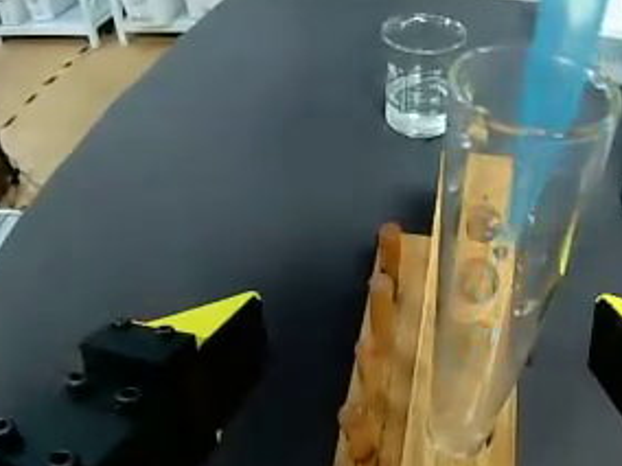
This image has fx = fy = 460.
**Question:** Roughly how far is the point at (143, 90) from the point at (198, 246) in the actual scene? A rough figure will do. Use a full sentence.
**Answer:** The distance of the point at (143, 90) from the point at (198, 246) is about 0.23 m.

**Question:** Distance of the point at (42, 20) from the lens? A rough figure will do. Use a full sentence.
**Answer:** Looking through the camera, the point at (42, 20) is about 2.40 m away.

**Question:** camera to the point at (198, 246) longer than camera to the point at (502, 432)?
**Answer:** Yes

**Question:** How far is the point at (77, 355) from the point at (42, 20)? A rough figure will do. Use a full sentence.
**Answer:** The distance from the point at (77, 355) to the point at (42, 20) is 3.00 m.

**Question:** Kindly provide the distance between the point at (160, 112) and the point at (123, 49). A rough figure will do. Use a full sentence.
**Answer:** Measured in 3D, the distance from the point at (160, 112) to the point at (123, 49) is 2.17 m.

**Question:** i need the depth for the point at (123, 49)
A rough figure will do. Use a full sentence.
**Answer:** Seen from the camera, the point at (123, 49) lies at a depth of 2.22 m.

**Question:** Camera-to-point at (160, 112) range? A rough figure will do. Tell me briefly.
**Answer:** The point at (160, 112) sits 0.42 m from the camera.

